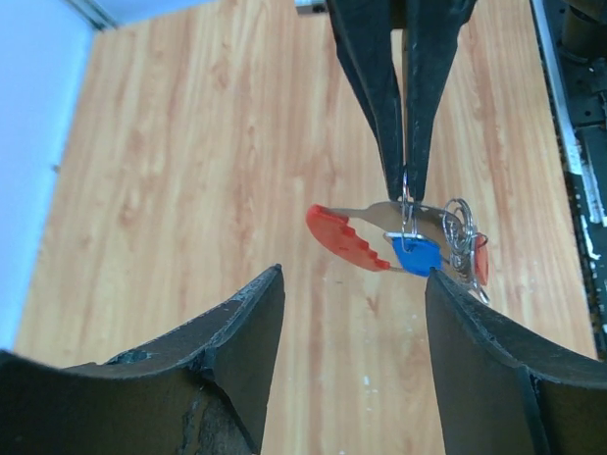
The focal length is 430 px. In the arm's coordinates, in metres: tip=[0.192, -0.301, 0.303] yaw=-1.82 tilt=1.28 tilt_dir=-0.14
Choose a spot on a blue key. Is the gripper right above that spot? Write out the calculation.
Blue key: pixel (419, 258)
Spot straight below the gripper: (453, 350)
Error right in the image: about 0.014 m (as if seen from straight overhead; perspective puts the point's pixel left of the landing spot)
Error up in the image: about 0.020 m
Image right, in the arm's axes = (cos(yaw), sin(yaw)) = (cos(-1.82), sin(-1.82)) = (-0.247, -0.969)
Image up, in the arm's axes = (-sin(yaw), cos(yaw)) = (0.969, -0.247)
Move = error right * image right + error up * image up = 0.014 * (-0.247, -0.969) + 0.020 * (0.969, -0.247) = (0.016, -0.019) m
Goal = tip + move = (0.192, -0.301) + (0.016, -0.019) = (0.208, -0.320) m
Distance to move = sqrt(0.016^2 + (-0.019)^2) = 0.025 m
Lined up (within 0.02 m)? 0.025 >= 0.02, so no
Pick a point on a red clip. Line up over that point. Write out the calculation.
Red clip: pixel (331, 232)
Spot straight below the gripper: (453, 350)
Error right in the image: about -0.031 m
Error up in the image: about 0.038 m
Image right, in the arm's axes = (cos(yaw), sin(yaw)) = (cos(-1.82), sin(-1.82)) = (-0.247, -0.969)
Image up, in the arm's axes = (-sin(yaw), cos(yaw)) = (0.969, -0.247)
Move = error right * image right + error up * image up = -0.031 * (-0.247, -0.969) + 0.038 * (0.969, -0.247) = (0.044, 0.021) m
Goal = tip + move = (0.192, -0.301) + (0.044, 0.021) = (0.236, -0.280) m
Distance to move = sqrt(0.044^2 + 0.021^2) = 0.049 m
Lined up already (within 0.02 m)? 0.049 >= 0.02, so no
